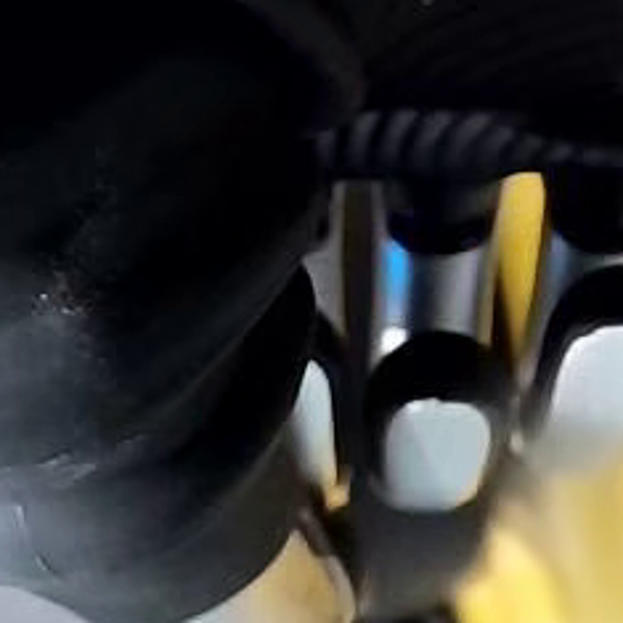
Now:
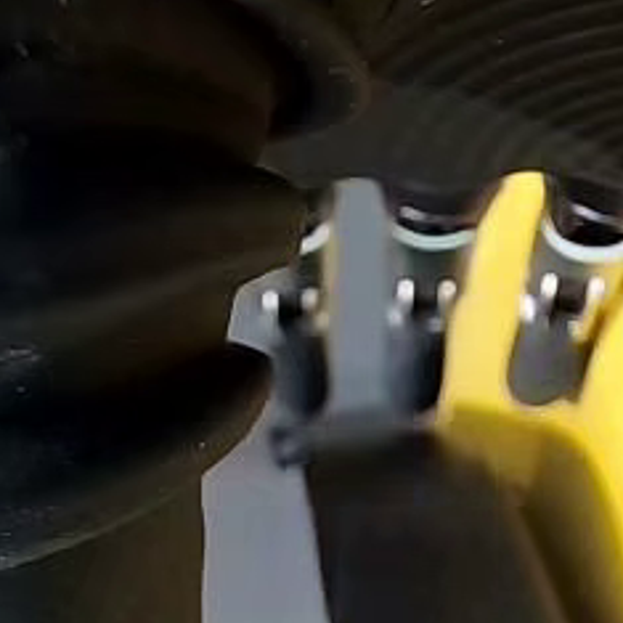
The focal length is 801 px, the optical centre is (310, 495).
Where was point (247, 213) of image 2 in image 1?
on the gripper
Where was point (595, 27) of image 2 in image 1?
on the gripper
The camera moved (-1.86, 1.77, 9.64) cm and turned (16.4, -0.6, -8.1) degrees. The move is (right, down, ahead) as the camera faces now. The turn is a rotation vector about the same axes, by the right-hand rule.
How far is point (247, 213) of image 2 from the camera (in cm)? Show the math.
Same point in image 1: it moves with the camera, so can't triangulate
Depth by eye ≈ 6.1 cm
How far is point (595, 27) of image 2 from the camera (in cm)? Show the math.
Same point in image 1: it moves with the camera, so can't triangulate
Depth by eye ≈ 7.0 cm
